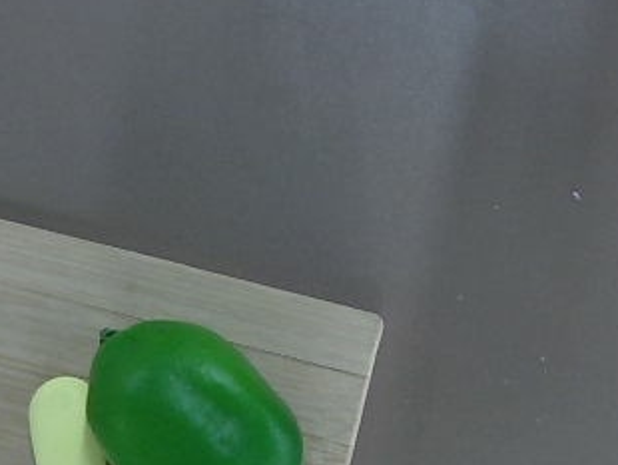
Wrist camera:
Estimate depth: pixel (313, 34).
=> 32.1 cm
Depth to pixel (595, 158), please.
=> 31.6 cm
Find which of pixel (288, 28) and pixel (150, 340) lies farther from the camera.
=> pixel (288, 28)
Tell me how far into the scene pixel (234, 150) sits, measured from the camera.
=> 31.7 cm
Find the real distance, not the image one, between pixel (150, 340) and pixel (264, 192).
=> 7.7 cm
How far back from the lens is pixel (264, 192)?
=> 31.5 cm
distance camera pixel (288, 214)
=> 31.4 cm
